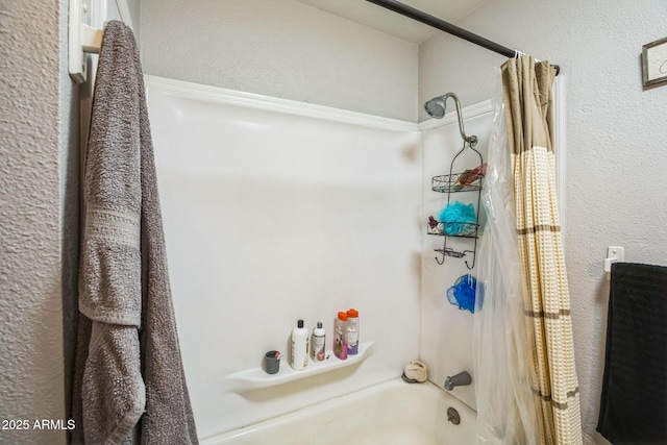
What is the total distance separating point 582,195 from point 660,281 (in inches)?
13.9

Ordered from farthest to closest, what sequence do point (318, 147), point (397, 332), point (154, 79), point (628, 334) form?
point (397, 332) → point (318, 147) → point (154, 79) → point (628, 334)

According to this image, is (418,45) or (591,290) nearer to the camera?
(591,290)

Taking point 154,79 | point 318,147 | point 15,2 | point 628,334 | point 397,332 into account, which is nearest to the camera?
point 15,2

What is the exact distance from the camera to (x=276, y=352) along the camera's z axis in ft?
3.95

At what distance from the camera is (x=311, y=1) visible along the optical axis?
1346 mm

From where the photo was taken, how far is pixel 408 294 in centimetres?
156

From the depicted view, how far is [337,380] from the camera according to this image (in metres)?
1.37

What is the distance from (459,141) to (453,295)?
2.54 feet

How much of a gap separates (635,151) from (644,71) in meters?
0.25

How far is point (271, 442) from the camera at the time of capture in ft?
3.86

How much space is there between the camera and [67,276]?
45cm

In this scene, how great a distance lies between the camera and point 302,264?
129cm

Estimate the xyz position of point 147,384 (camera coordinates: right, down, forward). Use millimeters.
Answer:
(-360, 313, 522)

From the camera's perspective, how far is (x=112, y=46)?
50 centimetres

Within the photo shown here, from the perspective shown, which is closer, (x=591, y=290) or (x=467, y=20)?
(x=591, y=290)

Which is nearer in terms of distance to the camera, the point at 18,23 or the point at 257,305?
the point at 18,23

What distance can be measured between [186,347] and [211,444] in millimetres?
397

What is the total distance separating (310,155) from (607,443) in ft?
5.09

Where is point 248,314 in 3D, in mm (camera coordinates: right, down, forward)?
(-373, 402, 1183)

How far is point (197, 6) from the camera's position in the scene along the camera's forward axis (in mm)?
1154

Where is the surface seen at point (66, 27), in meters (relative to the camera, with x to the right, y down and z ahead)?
(-0.44, -0.32, 0.44)

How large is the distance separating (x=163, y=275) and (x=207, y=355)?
73cm
